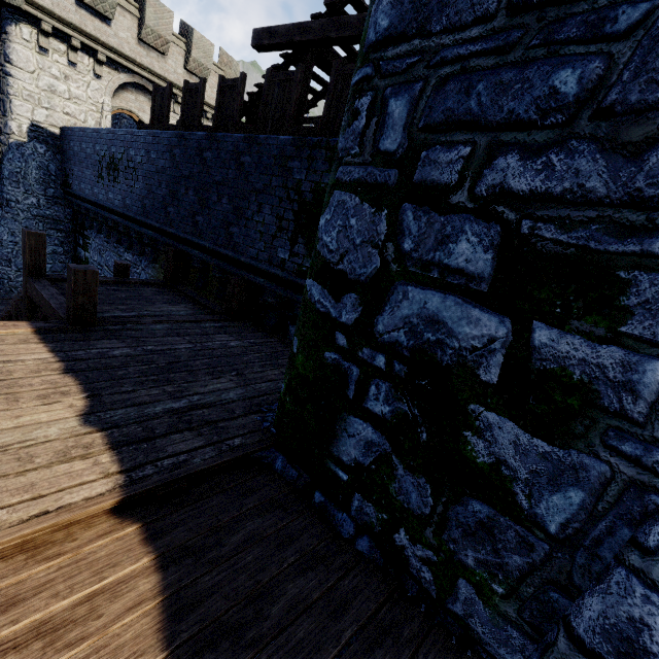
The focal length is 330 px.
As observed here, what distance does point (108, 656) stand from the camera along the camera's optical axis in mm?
1862

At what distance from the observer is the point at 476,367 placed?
2266 millimetres

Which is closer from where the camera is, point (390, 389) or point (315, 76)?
point (390, 389)

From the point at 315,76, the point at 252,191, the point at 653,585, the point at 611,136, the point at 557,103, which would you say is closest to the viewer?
the point at 653,585

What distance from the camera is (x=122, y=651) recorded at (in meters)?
1.90

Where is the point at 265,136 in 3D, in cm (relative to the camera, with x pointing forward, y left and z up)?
(664, 130, 389)

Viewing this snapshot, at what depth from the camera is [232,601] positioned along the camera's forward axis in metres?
2.27

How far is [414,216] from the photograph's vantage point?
2.54 metres

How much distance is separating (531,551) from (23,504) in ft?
11.7

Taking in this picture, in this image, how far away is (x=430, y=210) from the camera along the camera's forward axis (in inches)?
96.2

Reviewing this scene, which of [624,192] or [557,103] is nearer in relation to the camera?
[624,192]

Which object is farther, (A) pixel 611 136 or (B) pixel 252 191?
(B) pixel 252 191

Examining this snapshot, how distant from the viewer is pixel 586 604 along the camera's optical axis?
1.82m

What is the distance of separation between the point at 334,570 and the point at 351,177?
331 cm

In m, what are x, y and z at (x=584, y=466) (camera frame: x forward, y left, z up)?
(1.88, -1.45, -0.78)

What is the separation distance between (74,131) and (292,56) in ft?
35.6

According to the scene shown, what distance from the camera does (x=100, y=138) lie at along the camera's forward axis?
38.7 ft

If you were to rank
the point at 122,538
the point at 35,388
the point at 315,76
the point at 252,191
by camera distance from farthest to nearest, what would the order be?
the point at 315,76 > the point at 252,191 > the point at 35,388 > the point at 122,538

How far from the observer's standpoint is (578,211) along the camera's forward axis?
1.85 metres

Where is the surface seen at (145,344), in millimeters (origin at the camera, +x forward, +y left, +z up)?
(5395, 3009, -244)

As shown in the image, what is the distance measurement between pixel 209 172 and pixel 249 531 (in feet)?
25.5

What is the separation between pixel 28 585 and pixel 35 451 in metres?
1.20

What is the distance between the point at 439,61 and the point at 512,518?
318 cm
